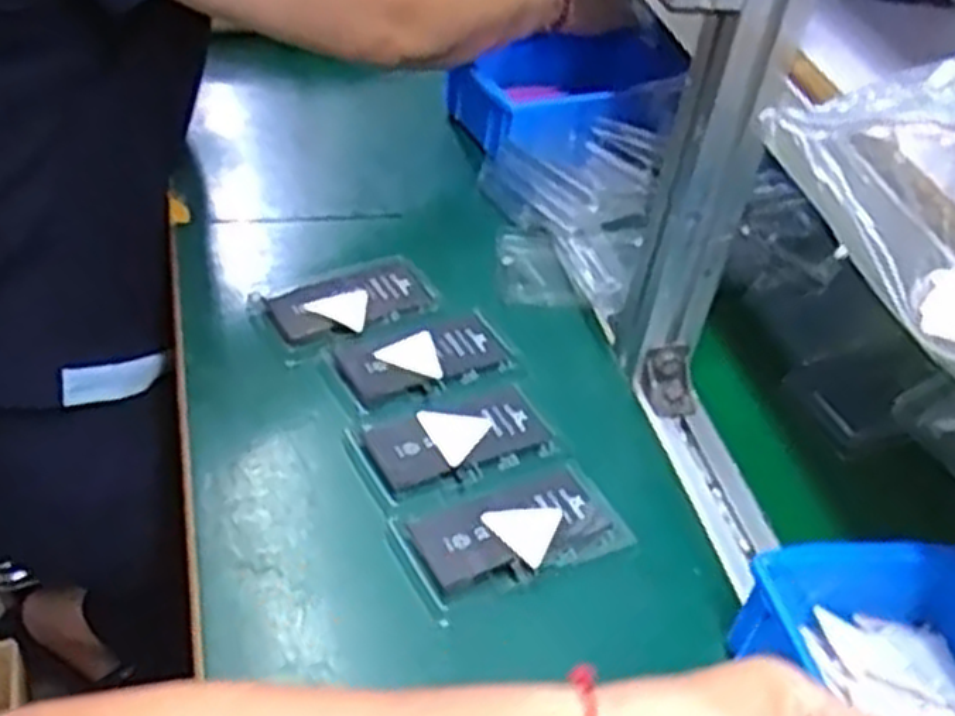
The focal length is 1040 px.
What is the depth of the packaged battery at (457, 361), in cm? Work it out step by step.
Opposite edges: (342, 380), (492, 333)
Real size ≈ 10.6 cm
Size in the image = √((492 - 342)² + (380 - 333)²) = 157 px
Depth = focal length × real size / size in the image = 1040 × 10.6 / 157 = 70.2 cm
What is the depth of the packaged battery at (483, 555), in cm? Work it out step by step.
Opposite edges: (416, 571), (606, 500)
Real size ≈ 11.6 cm
Size in the image = √((606 - 416)² + (571 - 500)²) = 203 px
Depth = focal length × real size / size in the image = 1040 × 11.6 / 203 = 59.4 cm
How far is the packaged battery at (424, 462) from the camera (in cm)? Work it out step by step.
Opposite edges: (372, 466), (536, 412)
Real size ≈ 10.8 cm
Size in the image = √((536 - 372)² + (466 - 412)²) = 173 px
Depth = focal length × real size / size in the image = 1040 × 10.8 / 173 = 64.9 cm
